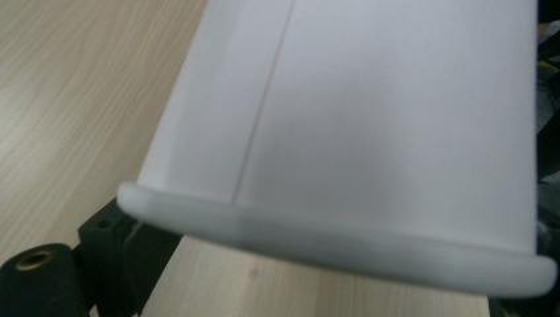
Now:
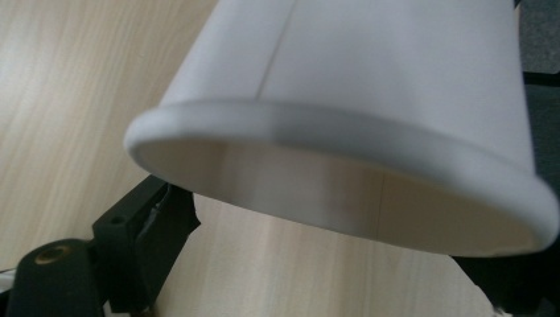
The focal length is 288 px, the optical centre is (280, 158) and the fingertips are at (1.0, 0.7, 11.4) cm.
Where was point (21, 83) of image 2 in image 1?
[6, 128]
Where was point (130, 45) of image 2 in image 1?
[127, 105]
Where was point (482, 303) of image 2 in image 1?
out of view
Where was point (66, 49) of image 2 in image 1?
[63, 103]
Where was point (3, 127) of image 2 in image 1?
out of view
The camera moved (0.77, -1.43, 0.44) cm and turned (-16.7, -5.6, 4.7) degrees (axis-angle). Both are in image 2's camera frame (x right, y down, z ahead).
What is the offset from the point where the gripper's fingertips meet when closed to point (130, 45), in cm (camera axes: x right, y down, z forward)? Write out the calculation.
Same point in image 1: (127, 105)
Lens distortion: small
With the camera's turn undone = (127, 105) rotated by (16.7, 5.6, -4.7) degrees = (142, 29)
Disparity in y = 29 - 45 = -16 px
Pixels from centre = 29 - 158 = -129 px
Depth = (focal length * move down - pixels from centre * move ahead) / disparity = (288 * (-1.43) - (-129) * 0.44) / (-16) = (-411.84 - (-56.76)) / (-16) = -355.08 / (-16) = 22.2 cm
Right of the camera ~ -11.7 cm
Down from the camera ~ -8.8 cm
Offset = (right, down, depth) - fingertips = (-11.7, -8.8, 22.2) - (1.0, 0.7, 11.4) = (-12.7, -9.5, 10.8) cm
Between the fingers? no
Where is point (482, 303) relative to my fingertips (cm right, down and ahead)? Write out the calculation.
Same point in image 1: out of view, so can't triangulate
Depth by eye ~ 17.6 cm
Right of the camera ~ 12.5 cm
Down from the camera ~ 8.9 cm
Offset = (right, down, depth) - fingertips = (12.5, 8.9, 17.6) - (1.0, 0.7, 11.4) = (11.5, 8.2, 6.2) cm
Between the fingers? no
